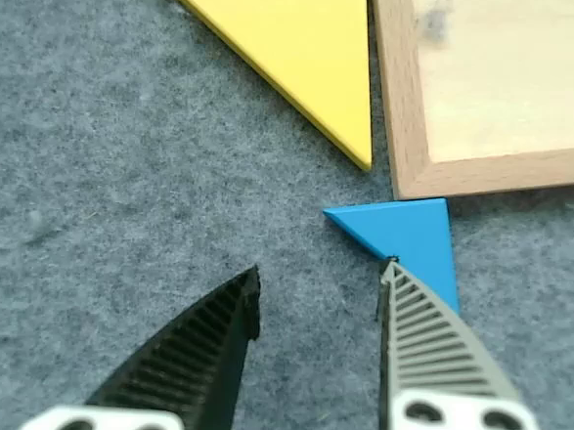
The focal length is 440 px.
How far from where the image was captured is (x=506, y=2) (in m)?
0.130

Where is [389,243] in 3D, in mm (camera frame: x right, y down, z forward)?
(28, 8, 121)

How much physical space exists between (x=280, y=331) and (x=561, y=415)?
0.268 feet

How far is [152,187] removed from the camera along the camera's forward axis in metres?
0.136

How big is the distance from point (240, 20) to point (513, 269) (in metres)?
0.106

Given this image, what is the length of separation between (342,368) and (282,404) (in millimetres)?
20

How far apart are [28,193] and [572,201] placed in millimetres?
163

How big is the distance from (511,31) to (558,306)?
3.14 inches

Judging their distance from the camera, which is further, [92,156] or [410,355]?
[92,156]

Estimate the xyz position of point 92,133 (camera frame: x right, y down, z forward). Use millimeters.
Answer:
(-61, -26, 138)

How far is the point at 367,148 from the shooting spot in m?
0.123

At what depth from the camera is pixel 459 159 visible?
0.122 metres

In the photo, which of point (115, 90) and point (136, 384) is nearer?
point (136, 384)

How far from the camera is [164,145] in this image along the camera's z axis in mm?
136

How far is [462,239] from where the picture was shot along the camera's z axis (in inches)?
5.06

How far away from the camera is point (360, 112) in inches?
4.87

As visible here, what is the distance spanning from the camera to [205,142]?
0.136 meters

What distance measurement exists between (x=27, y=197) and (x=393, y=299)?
0.115 metres

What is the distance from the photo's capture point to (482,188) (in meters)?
0.121

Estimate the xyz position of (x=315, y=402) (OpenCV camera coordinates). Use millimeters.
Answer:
(8, 54, 128)
